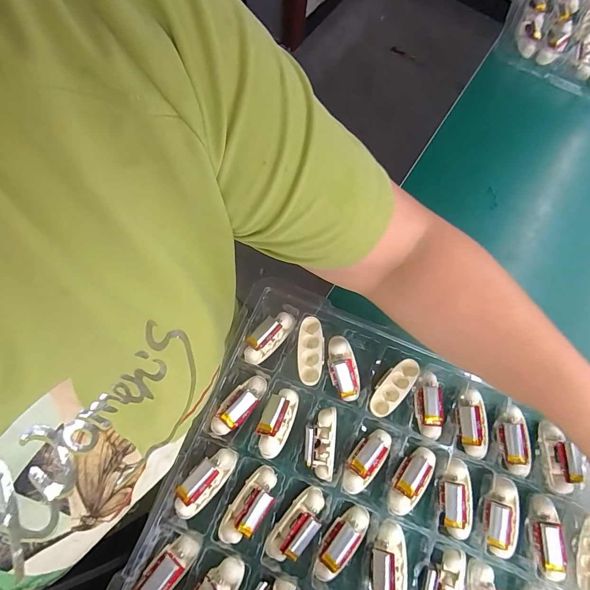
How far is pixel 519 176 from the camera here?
1.797ft

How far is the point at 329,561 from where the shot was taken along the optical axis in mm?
296

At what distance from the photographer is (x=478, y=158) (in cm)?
58.3

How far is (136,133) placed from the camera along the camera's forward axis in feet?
0.473

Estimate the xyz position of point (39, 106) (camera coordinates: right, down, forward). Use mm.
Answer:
(-90, -67, 128)

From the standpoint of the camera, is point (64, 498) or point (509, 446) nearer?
point (64, 498)

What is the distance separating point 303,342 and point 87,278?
22.5 centimetres

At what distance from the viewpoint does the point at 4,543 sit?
0.190 m

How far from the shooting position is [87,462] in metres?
0.228

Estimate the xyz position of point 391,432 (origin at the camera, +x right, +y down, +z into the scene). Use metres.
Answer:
(0.093, 0.132, 0.347)

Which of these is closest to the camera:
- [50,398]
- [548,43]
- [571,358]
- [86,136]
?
[86,136]

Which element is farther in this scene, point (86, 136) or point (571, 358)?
point (571, 358)

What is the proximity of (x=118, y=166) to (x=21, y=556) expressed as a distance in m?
0.216

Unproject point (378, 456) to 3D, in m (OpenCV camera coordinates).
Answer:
(0.075, 0.145, 0.325)

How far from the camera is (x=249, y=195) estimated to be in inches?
7.78

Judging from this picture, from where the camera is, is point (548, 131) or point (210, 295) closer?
point (210, 295)

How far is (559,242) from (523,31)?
1.108 ft

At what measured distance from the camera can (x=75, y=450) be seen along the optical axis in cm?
22.2

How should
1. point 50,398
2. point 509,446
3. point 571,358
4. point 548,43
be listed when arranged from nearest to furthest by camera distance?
point 50,398
point 571,358
point 509,446
point 548,43

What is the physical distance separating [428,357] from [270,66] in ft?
0.949

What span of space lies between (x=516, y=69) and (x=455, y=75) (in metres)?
1.070

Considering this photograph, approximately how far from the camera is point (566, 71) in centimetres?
52.4

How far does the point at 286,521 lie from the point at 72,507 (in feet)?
0.561
